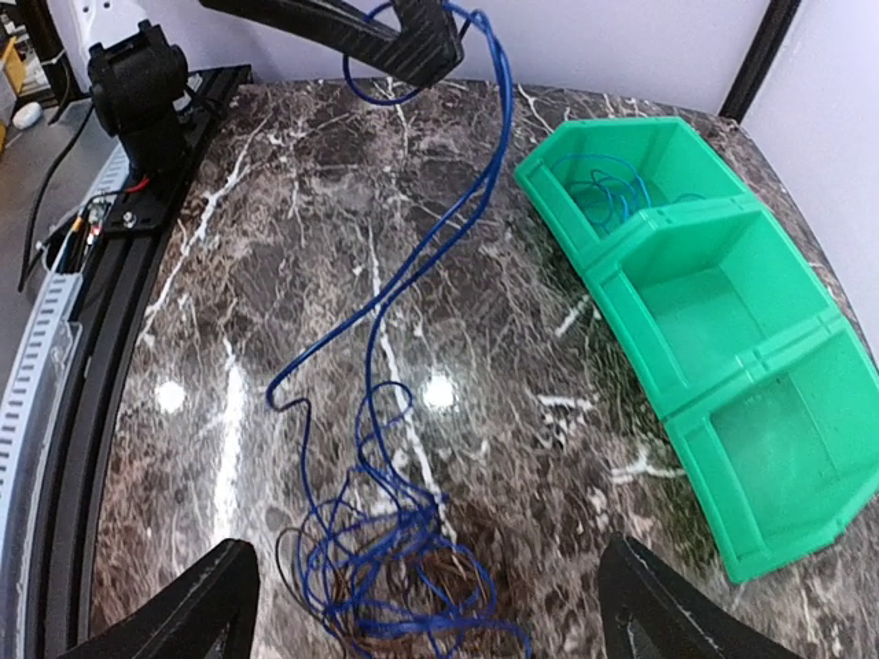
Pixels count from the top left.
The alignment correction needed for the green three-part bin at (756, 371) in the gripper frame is 199 millimeters right and 38 millimeters down.
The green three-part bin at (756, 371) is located 248 millimeters from the end effector's fingertips.
